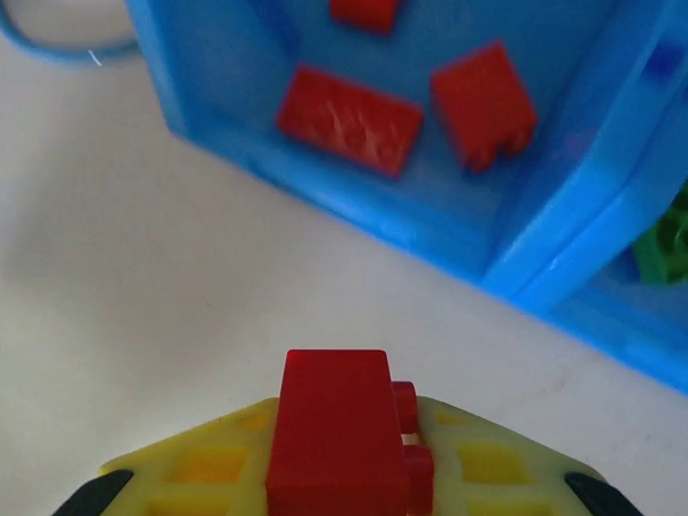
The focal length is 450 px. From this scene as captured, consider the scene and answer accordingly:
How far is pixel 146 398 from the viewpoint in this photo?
0.249m

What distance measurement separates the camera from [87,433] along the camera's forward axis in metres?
0.254

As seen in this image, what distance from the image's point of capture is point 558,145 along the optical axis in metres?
0.148

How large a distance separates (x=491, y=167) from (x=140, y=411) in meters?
0.227

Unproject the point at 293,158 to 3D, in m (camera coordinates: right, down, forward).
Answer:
(-0.020, -0.040, 0.179)

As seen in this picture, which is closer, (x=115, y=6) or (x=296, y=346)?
(x=296, y=346)

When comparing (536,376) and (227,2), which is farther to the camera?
(536,376)

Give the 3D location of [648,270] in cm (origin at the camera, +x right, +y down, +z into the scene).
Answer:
(12.9, 0.5, 19.0)

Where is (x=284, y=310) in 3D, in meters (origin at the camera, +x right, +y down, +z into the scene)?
(-0.031, 0.028, 0.236)

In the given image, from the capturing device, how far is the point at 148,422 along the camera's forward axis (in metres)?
0.248

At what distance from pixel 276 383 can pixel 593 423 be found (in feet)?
0.510

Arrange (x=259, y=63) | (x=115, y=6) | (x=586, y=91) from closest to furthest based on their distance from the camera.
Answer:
(x=586, y=91)
(x=259, y=63)
(x=115, y=6)

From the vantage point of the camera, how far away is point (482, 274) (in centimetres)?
16.2

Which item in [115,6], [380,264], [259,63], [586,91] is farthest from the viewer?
[115,6]

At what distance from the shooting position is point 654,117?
0.347 feet

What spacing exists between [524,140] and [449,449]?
6.19 inches

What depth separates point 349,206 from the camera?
0.571 ft

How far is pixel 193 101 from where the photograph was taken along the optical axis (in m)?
0.173

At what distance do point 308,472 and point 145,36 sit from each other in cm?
14.6

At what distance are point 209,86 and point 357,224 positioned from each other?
8.0 cm

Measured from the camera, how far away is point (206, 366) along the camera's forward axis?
0.798 ft

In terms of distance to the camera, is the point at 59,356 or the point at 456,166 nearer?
the point at 456,166

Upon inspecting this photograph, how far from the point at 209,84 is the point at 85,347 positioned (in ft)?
0.564
